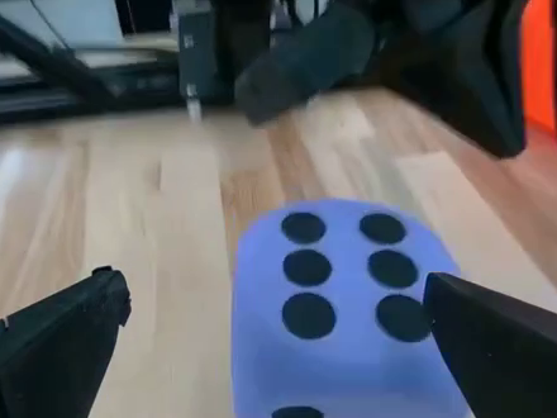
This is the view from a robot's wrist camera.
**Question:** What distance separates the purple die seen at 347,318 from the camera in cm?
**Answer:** Measured from the camera, the purple die seen at 347,318 is 13.0 centimetres away.

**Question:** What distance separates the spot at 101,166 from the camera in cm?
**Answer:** Measured from the camera, the spot at 101,166 is 31.3 centimetres away.

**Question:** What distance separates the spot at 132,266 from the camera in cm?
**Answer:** Measured from the camera, the spot at 132,266 is 24.3 centimetres away.

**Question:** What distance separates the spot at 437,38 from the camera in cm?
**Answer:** Measured from the camera, the spot at 437,38 is 15.7 centimetres away.

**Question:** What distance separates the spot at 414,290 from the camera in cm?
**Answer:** Measured from the camera, the spot at 414,290 is 13.8 centimetres away.

